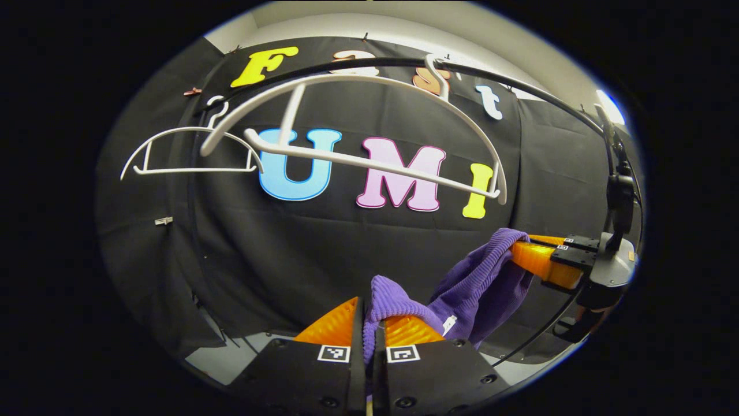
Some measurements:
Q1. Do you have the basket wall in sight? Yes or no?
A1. no

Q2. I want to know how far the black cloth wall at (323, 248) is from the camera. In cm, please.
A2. The distance from the camera to the black cloth wall at (323, 248) is 65.3 centimetres.

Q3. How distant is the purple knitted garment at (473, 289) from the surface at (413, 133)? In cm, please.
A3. The 3D distance between the surface at (413, 133) and the purple knitted garment at (473, 289) comes to 68.2 centimetres.

